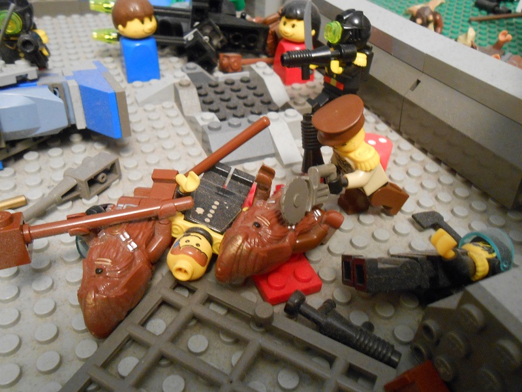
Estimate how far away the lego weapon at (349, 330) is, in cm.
10.9
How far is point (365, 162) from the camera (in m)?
0.125
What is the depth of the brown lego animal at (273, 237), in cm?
12.8
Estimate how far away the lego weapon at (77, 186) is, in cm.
14.4
